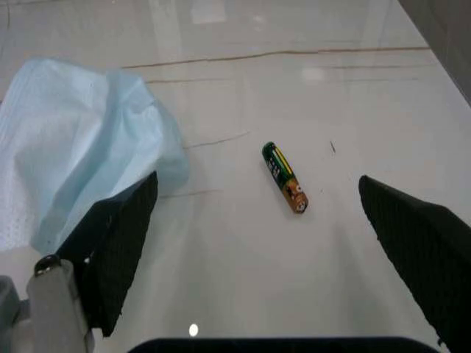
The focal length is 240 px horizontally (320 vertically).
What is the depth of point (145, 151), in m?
0.135
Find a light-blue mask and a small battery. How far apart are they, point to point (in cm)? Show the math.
Light-blue mask: pixel (66, 169), depth ≈ 11.4 cm
Small battery: pixel (285, 177), depth ≈ 14.7 cm
Difference across the image ≈ 11.3 cm
Depth difference = 14.7 - 11.4 = 3.3 cm
Total distance = √(difference across the image² + depth difference²) = √(11.3² + 3.3²) = 11.8 cm
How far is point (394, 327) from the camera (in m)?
0.104
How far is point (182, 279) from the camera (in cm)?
12.2
